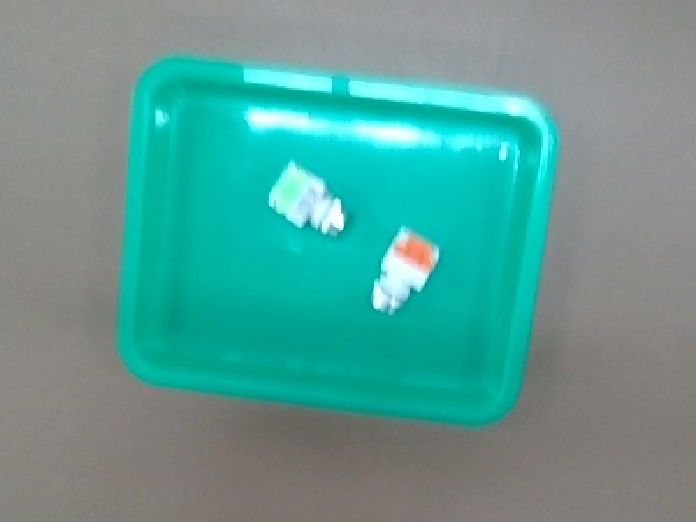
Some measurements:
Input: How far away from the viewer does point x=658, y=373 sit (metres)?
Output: 0.579
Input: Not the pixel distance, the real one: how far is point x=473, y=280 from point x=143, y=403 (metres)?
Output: 0.310
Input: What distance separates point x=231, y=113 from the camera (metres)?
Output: 0.566
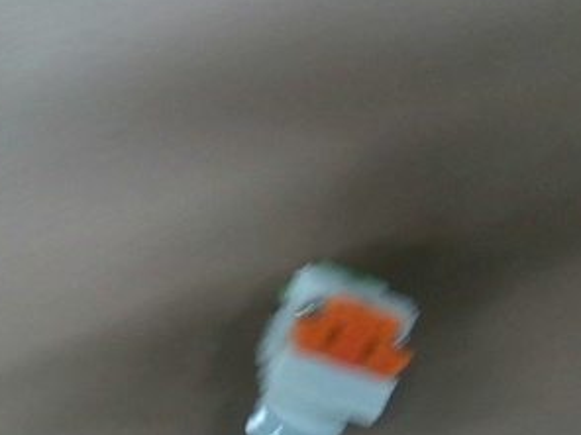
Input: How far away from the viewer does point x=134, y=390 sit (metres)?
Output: 0.254
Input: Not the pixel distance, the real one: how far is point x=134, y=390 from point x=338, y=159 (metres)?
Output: 0.103
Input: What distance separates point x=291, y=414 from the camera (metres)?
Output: 0.225
